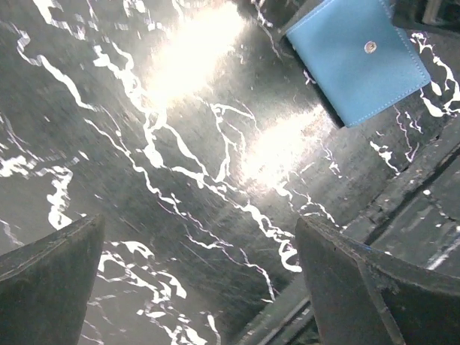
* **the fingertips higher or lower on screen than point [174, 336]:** higher
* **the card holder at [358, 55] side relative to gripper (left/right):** right
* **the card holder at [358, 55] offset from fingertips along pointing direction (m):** 0.174
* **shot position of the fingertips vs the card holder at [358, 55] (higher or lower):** lower
